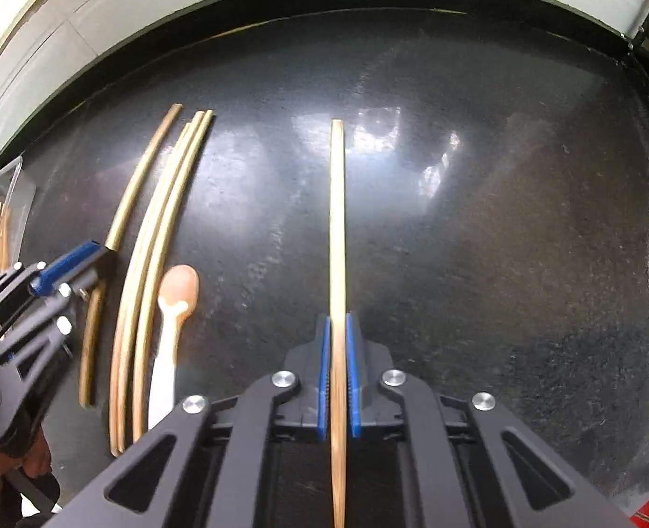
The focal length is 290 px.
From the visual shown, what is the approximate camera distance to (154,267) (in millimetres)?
147

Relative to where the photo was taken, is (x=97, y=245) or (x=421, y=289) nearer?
(x=421, y=289)

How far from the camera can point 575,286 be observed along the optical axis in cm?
11.7

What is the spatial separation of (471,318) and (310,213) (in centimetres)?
9.6

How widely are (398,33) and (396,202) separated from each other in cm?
15.6

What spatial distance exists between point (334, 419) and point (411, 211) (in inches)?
4.13

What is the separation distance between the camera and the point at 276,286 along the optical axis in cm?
14.0

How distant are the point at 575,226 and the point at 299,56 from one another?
22.2 centimetres

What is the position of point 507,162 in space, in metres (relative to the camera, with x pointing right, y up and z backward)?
(0.107, 0.059, -0.137)

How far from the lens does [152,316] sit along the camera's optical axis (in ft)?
0.472

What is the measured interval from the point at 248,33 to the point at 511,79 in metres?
0.224

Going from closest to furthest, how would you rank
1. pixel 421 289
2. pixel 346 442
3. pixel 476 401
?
pixel 476 401 < pixel 346 442 < pixel 421 289

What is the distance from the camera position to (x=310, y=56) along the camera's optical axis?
0.563 ft

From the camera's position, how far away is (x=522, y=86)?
0.146 meters

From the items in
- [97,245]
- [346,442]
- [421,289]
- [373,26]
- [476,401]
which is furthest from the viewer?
[373,26]

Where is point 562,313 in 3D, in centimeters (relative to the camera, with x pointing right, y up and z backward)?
(12.9, -2.9, -11.6)

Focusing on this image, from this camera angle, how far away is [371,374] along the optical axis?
0.274 ft

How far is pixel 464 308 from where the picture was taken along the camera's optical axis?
0.412 ft

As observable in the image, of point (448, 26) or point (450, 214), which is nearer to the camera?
point (450, 214)

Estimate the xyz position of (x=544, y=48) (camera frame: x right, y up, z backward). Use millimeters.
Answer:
(208, 205, -153)

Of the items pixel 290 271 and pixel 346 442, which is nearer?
pixel 346 442

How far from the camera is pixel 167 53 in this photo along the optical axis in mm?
202

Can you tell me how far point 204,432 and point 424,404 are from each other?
0.058 m
